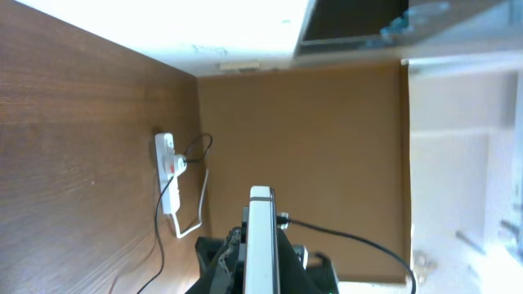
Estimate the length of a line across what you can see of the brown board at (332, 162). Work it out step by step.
Physical size ~ 75.6 cm
Opposite edges: (209, 169), (408, 159)
Size in pixels = sqrt((408 - 209)**2 + (169 - 159)**2) = 199 px
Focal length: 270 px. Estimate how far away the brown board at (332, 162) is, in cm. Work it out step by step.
Depth = focal length * physical size / size in pixels = 270 * 75.6 / 199 = 102.6 cm
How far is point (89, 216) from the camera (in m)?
0.418
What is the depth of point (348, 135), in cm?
99.0
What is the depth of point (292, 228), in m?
1.050
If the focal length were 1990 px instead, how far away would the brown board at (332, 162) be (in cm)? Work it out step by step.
Depth = focal length * physical size / size in pixels = 1990 * 75.6 / 199 = 756.0 cm
